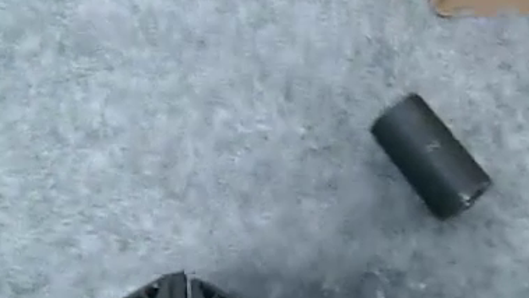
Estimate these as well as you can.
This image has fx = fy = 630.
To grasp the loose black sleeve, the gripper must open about 1.8 cm.
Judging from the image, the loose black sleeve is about 3.6 cm long.
